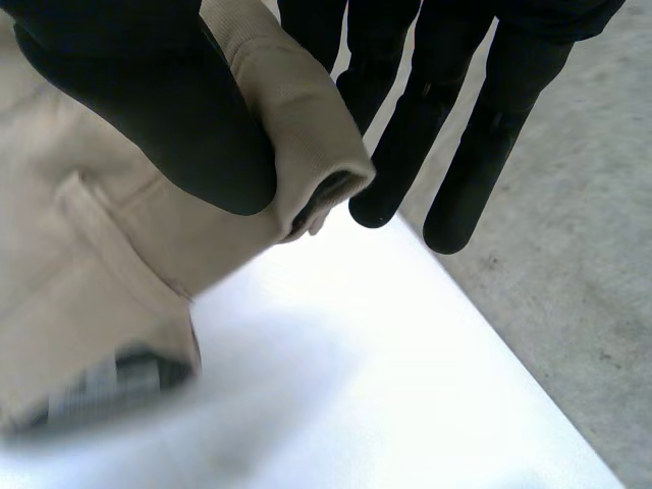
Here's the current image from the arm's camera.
Is distance camera to the bench @ (387, 386) smaller than 1.1 m?
Yes

distance from camera to the spot at (558, 285)?
The camera is 0.605 m from the spot at (558, 285).

What's the distance from my viewpoint to the spot at (348, 238)?
I'd estimate 0.662 m.

Estimate the distance from the camera to the spot at (602, 117).
Depth: 0.534 m.

Please identify which of the spot at (594, 211) and the spot at (450, 319) is nearest the camera.
The spot at (594, 211) is the nearer one.

camera to the spot at (600, 50) distance pls
0.522 m or so.

From this vantage point, how far off is the spot at (616, 65)?
The camera is 0.514 m from the spot at (616, 65).

